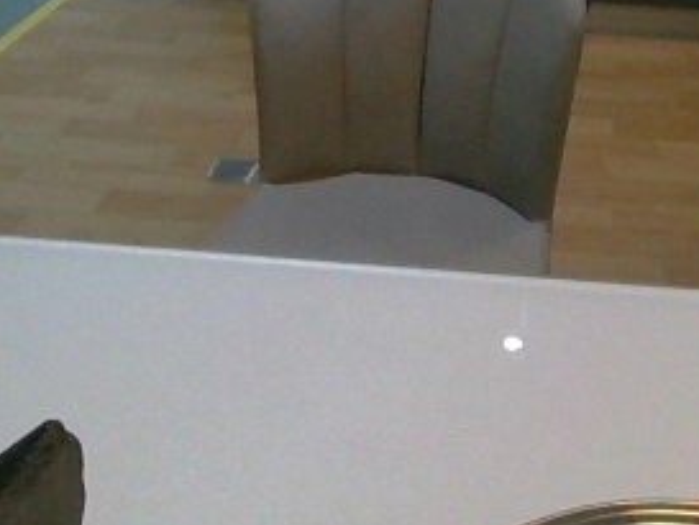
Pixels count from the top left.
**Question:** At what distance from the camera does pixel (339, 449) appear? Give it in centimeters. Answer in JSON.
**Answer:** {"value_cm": 62.9}

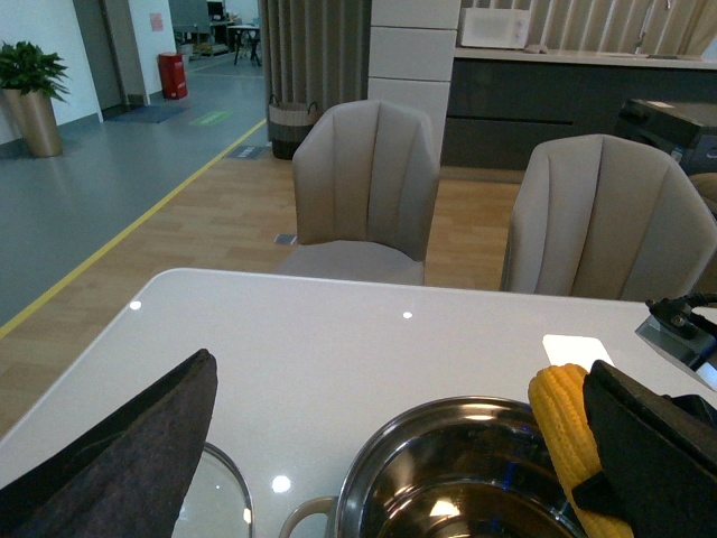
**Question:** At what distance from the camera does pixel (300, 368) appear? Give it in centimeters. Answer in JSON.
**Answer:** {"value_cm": 61.5}

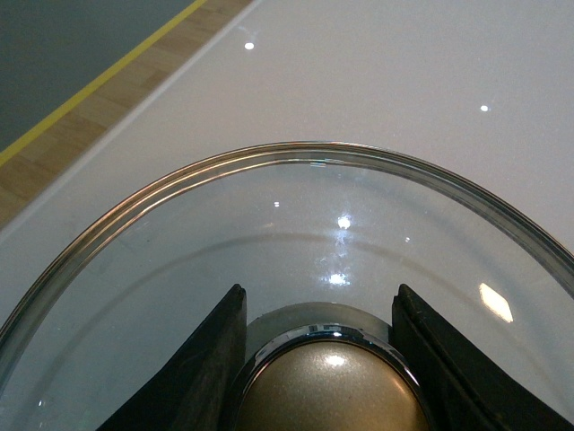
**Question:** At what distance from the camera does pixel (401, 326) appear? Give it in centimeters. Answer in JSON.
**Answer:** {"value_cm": 8.9}

